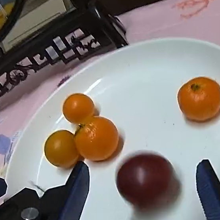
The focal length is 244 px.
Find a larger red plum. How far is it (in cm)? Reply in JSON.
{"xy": [146, 181], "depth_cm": 15.0}
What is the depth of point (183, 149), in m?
0.197
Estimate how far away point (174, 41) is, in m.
0.264
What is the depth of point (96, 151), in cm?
20.9
